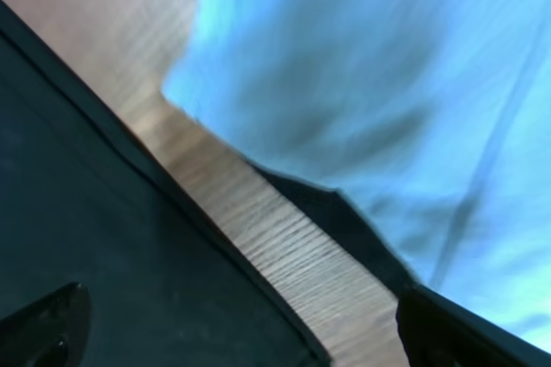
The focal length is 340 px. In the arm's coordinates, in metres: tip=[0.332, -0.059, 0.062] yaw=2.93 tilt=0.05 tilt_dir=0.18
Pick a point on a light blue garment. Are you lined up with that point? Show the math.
Light blue garment: at (396, 95)
Going straight down, the gripper lands at: (252, 186)
Offset right in the image ≈ 0.053 m
Offset up in the image ≈ 0.046 m
Image right, in the arm's axes = (cos(yaw), sin(yaw)) = (cos(2.93), sin(2.93)) = (-0.978, 0.210)
Image up, in the arm's axes = (-sin(yaw), cos(yaw)) = (-0.210, -0.978)
Move = offset right × image right + offset up × image up = 0.053 × (-0.978, 0.210) + 0.046 × (-0.210, -0.978) = (-0.061, -0.034) m
Target = tip + move = (0.332, -0.059) + (-0.061, -0.034) = (0.271, -0.093) m
Length of the move = √((-0.061)² + (-0.034)²) = 0.070 m
Lined up (within 0.02 m)? 0.070 ≥ 0.02, so no
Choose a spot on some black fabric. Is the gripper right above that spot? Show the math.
Black fabric: at (324, 206)
Going straight down, the gripper lands at: (252, 186)
Offset right in the image ≈ 0.033 m
Offset up in the image ≈ -0.007 m
Image right, in the arm's axes = (cos(yaw), sin(yaw)) = (cos(2.93), sin(2.93)) = (-0.978, 0.210)
Image up, in the arm's axes = (-sin(yaw), cos(yaw)) = (-0.210, -0.978)
Move = offset right × image right + offset up × image up = 0.033 × (-0.978, 0.210) + (-0.007) × (-0.210, -0.978) = (-0.031, 0.014) m
Target = tip + move = (0.332, -0.059) + (-0.031, 0.014) = (0.301, -0.045) m
Length of the move = √((-0.031)² + 0.014²) = 0.034 m
Lined up (within 0.02 m)? 0.034 ≥ 0.02, so no
